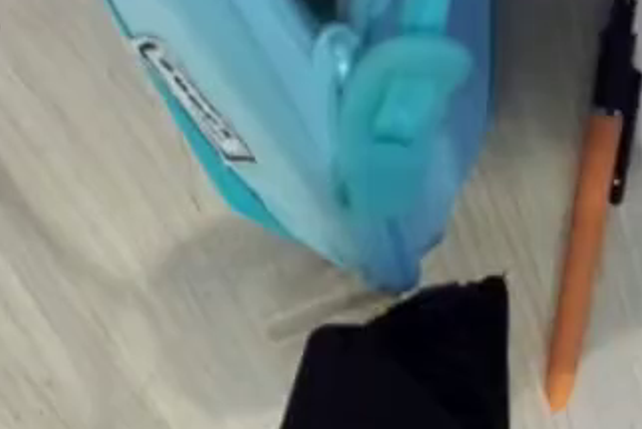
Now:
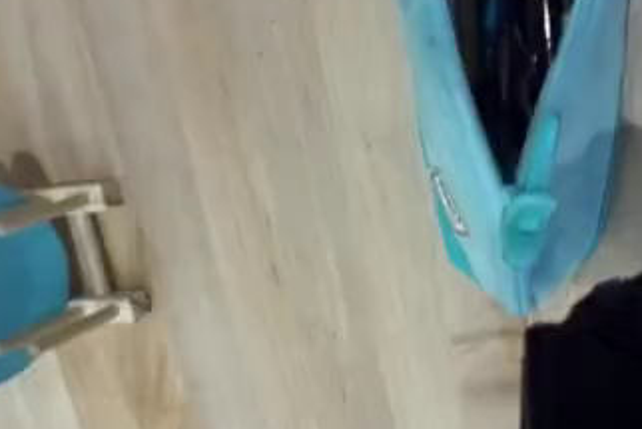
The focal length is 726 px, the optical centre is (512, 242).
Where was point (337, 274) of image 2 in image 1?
[16, 278]
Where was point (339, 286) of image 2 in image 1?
[28, 298]
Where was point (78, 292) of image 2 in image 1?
out of view
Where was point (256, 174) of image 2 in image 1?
out of view
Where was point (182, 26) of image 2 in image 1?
out of view
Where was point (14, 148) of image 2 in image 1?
out of view
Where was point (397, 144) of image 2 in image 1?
[56, 5]
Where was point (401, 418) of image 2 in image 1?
out of view
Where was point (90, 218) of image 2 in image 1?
out of view
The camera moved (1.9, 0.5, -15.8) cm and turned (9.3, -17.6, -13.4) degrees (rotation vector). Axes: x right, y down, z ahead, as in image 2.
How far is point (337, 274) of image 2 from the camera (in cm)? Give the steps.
In image 1: (16, 278)
Lens distortion: small
Without the rotation = (16, 278) rotated by (-9.3, 17.6, 13.4) degrees = (281, 306)
Parallax in x = 281 - 337 = -56 px
Pixels from centre = 281 - 512 = -231 px
Depth = (focal length * move right - pixels from centre * move ahead) / parallax = (726 * 1.9 - (-231) * (-15.8)) / (-56) = (1379.4 - 3649.8) / (-56) = -2270.4 / (-56) = 40.5 cm
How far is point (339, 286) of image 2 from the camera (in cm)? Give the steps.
In image 1: (28, 298)
Lens distortion: small
Without the rotation = (28, 298) rotated by (-9.3, 17.6, 13.4) degrees = (285, 326)
Parallax in x = 285 - 339 = -54 px
Pixels from centre = 285 - 512 = -227 px
Depth = (focal length * move right - pixels from centre * move ahead) / parallax = (726 * 1.9 - (-227) * (-15.8)) / (-54) = (1379.4 - 3586.6) / (-54) = -2207.2 / (-54) = 40.9 cm
